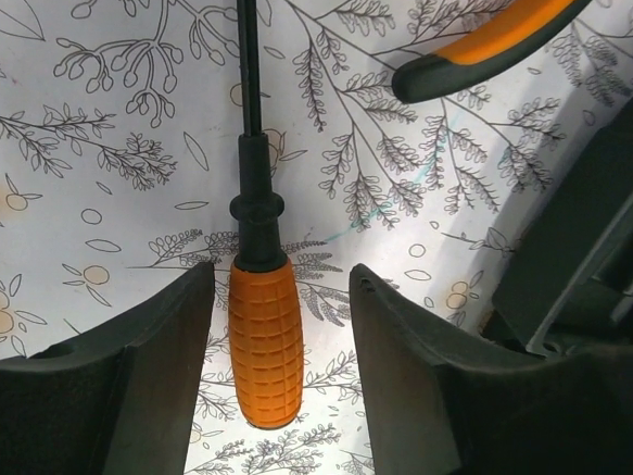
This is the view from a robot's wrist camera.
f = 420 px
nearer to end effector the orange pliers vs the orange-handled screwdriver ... the orange-handled screwdriver
